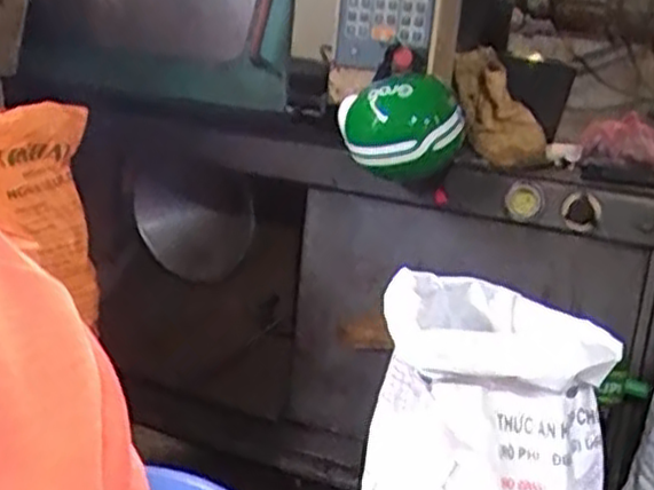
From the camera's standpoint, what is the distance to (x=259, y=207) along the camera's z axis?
2370 millimetres

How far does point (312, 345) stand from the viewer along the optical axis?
6.452 feet

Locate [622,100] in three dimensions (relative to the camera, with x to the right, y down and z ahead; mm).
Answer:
(944, -463, 2595)

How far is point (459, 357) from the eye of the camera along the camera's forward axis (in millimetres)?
1183

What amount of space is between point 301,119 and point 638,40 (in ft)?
3.629

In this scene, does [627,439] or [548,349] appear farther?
[627,439]

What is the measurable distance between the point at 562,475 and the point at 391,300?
14.67 inches

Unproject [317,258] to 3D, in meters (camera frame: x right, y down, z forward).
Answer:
(-0.022, 0.033, 2.042)

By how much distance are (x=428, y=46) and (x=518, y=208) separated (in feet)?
1.325

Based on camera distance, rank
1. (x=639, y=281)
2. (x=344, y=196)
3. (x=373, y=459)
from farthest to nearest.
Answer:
(x=344, y=196) > (x=639, y=281) > (x=373, y=459)

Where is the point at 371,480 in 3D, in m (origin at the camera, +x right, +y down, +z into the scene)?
(0.074, 0.387, 1.352)

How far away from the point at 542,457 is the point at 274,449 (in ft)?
3.530

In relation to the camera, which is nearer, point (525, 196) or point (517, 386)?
point (517, 386)

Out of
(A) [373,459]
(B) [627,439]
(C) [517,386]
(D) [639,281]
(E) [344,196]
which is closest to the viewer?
(C) [517,386]

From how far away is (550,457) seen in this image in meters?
1.220

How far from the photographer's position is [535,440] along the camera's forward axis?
1222 mm

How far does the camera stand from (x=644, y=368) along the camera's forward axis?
5.582 feet

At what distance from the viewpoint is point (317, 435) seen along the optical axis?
2051mm

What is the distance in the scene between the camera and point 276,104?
1.934 metres

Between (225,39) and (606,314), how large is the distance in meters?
1.097

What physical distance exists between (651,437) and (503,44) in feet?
4.832

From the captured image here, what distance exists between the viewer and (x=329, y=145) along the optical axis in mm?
2051

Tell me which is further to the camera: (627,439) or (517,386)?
(627,439)
